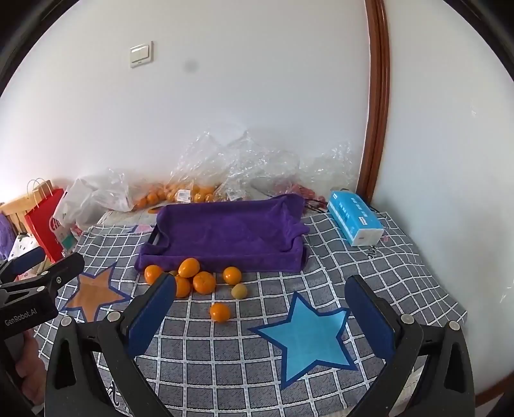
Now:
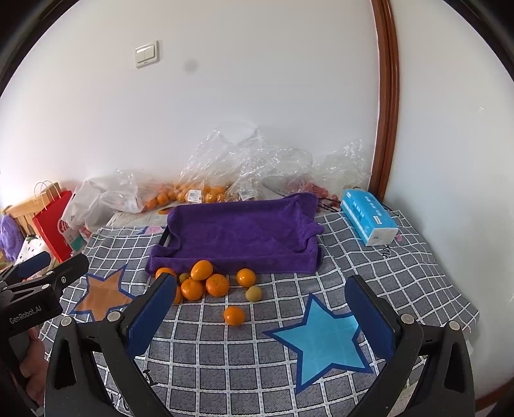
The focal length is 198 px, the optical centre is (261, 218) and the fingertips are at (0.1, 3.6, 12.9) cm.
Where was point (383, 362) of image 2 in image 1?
[368, 359]
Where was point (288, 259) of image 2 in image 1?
[273, 259]
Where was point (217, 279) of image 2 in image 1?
[204, 277]
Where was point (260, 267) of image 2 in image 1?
[246, 265]
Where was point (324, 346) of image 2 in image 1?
[309, 343]
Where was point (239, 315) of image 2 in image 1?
[225, 311]
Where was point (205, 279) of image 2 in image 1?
[192, 277]
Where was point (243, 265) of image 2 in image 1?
[229, 264]
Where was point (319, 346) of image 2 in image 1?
[303, 343]
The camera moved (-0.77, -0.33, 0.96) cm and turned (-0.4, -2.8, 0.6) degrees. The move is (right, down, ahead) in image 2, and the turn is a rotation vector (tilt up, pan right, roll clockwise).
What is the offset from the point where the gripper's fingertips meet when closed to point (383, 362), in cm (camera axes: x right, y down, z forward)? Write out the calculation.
Match in image 1: (368, 359)
Lens distortion: too large to triangulate
Estimated depth ≈ 19.4 cm
Right of the camera ≈ 18.4 cm
Down from the camera ≈ 21.6 cm
From the fingertips = (right, down, depth) − fingertips = (18.4, 21.6, 19.4) − (0.1, 3.6, 12.9) = (18.3, 18.0, 6.5) cm
If I closed now, would that point be between the fingertips? no
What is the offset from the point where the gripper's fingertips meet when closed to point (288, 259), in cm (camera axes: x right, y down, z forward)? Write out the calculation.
Match in image 1: (273, 259)
Lens distortion: small
With the camera's turn undone = (273, 259) rotated by (0.4, 2.8, -0.6) degrees = (283, 258)
Shift in x = 283 − 288 = -5 px, too small to triangulate
Estimated depth ≈ 35.5 cm
Right of the camera ≈ 4.9 cm
Down from the camera ≈ 7.6 cm
From the fingertips = (right, down, depth) − fingertips = (4.9, 7.6, 35.5) − (0.1, 3.6, 12.9) = (4.8, 4.0, 22.6) cm
If I closed now, would that point be between the fingertips? no
